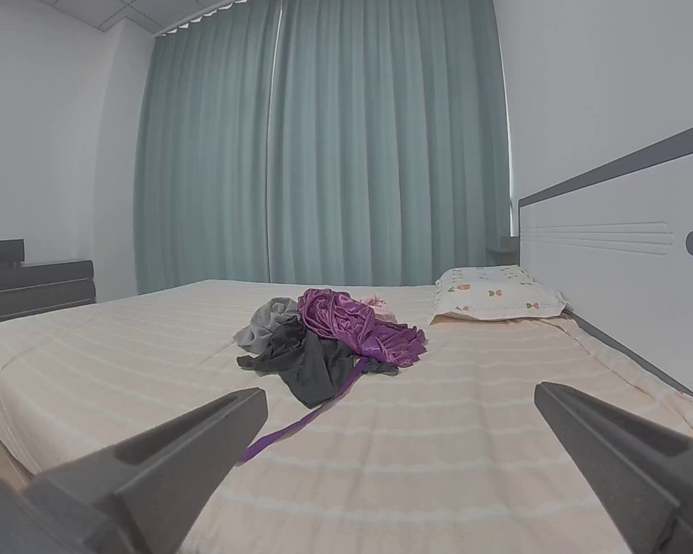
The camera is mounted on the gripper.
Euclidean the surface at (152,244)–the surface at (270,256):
54in.
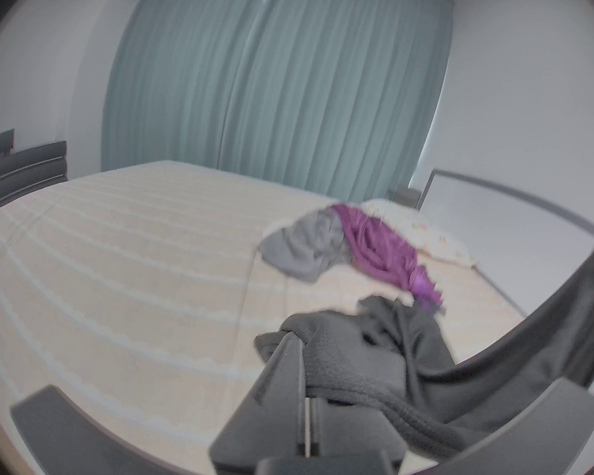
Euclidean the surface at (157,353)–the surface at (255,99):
66in.
